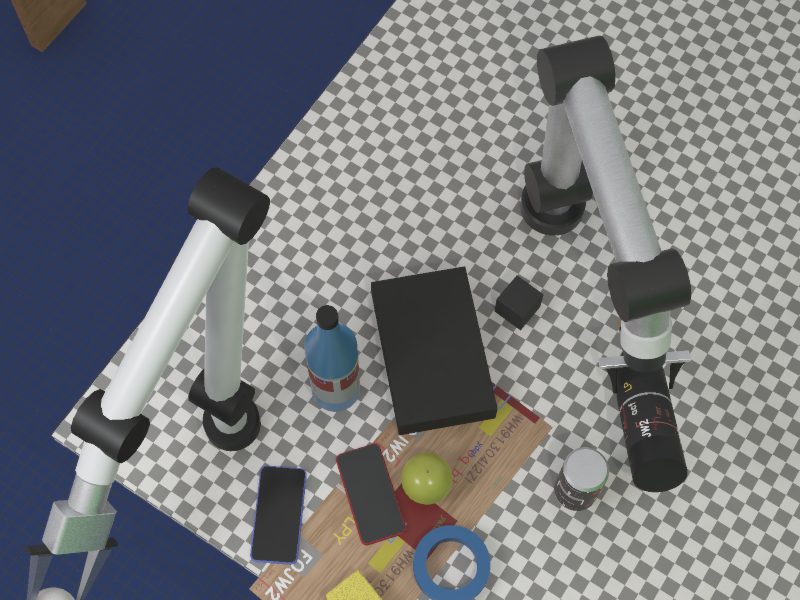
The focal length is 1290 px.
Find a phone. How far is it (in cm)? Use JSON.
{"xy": [370, 494], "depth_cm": 194.8}
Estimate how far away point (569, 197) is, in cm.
204.0
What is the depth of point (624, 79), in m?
2.249
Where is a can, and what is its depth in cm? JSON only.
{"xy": [581, 479], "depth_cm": 184.2}
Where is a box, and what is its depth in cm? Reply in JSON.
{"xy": [433, 351], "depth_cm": 199.5}
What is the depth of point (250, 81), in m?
3.275
